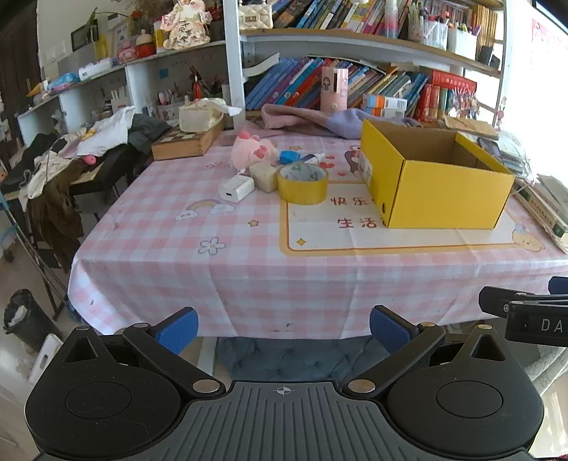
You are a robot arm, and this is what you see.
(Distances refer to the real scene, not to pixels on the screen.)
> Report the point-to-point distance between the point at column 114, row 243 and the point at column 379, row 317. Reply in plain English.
Just about 431 millimeters.
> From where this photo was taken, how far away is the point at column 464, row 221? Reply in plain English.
Its depth is about 384 millimeters.
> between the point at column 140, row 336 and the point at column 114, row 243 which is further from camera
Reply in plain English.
It would be the point at column 114, row 243.
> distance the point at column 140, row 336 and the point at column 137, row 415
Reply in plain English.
Roughly 41 millimeters in a straight line.
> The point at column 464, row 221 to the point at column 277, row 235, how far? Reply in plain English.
Best guess: 324 millimeters.
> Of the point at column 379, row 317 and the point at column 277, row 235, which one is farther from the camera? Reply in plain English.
Looks like the point at column 277, row 235.
